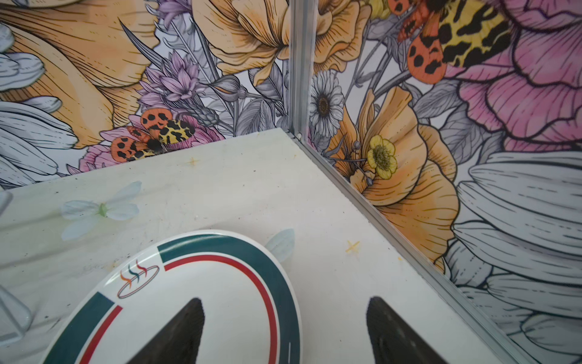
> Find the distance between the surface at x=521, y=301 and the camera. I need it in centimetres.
Roughly 20.5 centimetres.
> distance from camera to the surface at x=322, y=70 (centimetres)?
Roughly 39.3 centimetres.
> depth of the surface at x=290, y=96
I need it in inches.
Roughly 18.4 inches.
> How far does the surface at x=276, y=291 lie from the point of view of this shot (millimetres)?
Roughly 176 millimetres.
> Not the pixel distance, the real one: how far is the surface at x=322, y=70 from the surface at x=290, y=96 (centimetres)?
Roughly 9.6 centimetres.
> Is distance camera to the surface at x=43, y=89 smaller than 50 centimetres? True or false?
True.
